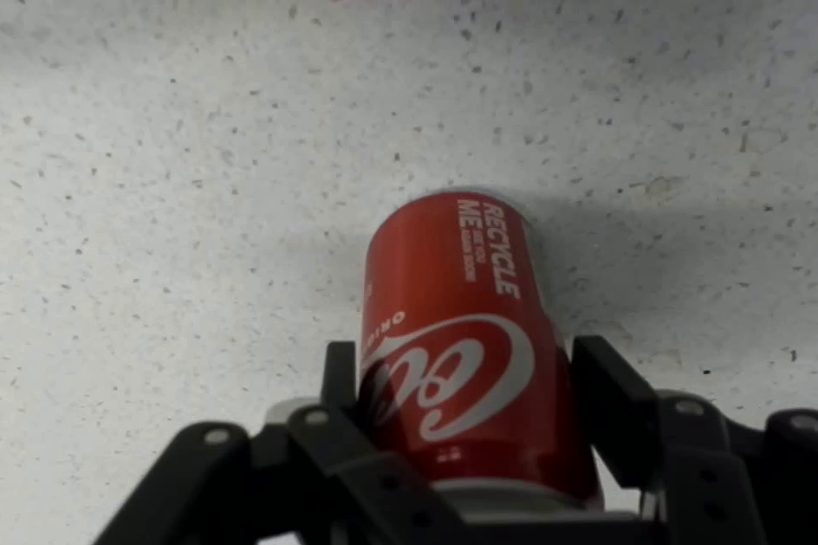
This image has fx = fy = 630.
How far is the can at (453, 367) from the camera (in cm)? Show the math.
Actual size ≈ 4.9 cm
Edge pixels: (369, 391), (559, 339)
Size in pixels = √((559 - 369)² + (391 - 339)²) = 197 px
Depth = focal length · actual size / size in pixels = 630 · 4.9 / 197 = 15.7 cm
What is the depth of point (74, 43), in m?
0.18
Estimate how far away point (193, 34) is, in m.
0.17
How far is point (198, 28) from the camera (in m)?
0.17
